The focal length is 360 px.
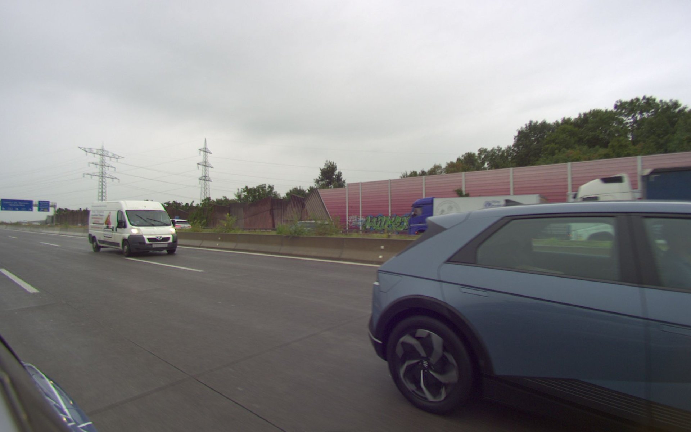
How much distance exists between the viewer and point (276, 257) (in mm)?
14542

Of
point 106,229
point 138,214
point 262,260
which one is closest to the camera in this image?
point 262,260

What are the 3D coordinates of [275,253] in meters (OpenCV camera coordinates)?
(-2.80, 1.63, 15.64)

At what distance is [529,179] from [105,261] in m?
28.1

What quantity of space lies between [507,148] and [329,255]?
65.0 metres

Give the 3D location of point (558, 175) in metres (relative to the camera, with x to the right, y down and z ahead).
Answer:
(16.23, -2.82, 26.75)

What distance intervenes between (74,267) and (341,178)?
46065 millimetres

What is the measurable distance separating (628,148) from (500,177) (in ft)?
29.1

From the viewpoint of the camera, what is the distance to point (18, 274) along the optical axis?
10717 millimetres

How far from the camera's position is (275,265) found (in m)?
11.9

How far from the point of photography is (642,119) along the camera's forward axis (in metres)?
48.4

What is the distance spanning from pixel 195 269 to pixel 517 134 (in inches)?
2637

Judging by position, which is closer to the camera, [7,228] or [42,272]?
[42,272]

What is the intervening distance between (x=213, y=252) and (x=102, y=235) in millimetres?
5097

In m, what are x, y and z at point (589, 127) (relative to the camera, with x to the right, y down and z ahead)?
(35.80, -12.09, 51.49)

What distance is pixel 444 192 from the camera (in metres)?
32.9

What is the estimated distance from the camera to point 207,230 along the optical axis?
79.6 feet

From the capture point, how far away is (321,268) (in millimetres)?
10944

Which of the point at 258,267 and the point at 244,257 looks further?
the point at 244,257

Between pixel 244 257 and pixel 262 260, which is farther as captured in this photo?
pixel 244 257

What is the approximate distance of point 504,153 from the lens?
64.4m

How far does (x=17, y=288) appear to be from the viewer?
26.8ft

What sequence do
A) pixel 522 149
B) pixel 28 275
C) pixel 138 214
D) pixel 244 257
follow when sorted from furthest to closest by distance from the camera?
pixel 522 149 > pixel 138 214 > pixel 244 257 > pixel 28 275
